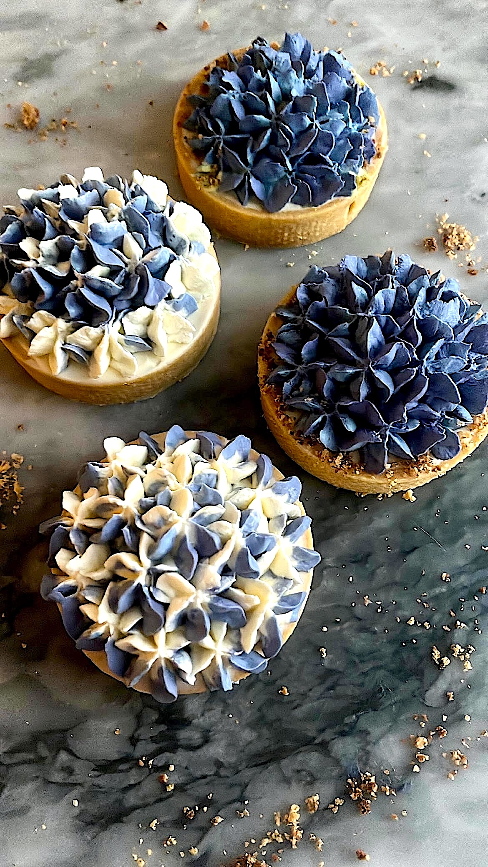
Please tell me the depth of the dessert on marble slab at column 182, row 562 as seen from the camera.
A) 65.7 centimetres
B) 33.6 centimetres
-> B
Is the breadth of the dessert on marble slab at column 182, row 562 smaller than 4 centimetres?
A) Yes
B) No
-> B
